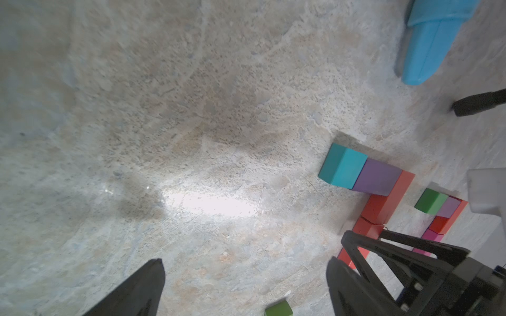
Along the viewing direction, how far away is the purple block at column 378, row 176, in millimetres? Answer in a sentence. The purple block at column 378, row 176 sits 160mm from the camera.
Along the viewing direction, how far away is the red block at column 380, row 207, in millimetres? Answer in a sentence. The red block at column 380, row 207 sits 186mm from the camera.
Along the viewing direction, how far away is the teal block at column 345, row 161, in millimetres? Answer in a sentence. The teal block at column 345, row 161 sits 137mm from the camera.
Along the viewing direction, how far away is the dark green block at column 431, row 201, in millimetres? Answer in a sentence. The dark green block at column 431, row 201 sits 231mm from the camera.
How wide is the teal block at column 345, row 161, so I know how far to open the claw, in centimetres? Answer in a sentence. In reality, the teal block at column 345, row 161 is 3.1cm wide.
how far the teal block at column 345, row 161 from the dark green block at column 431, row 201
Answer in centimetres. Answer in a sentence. Going straight from the teal block at column 345, row 161 to the dark green block at column 431, row 201 covers 19.6cm.
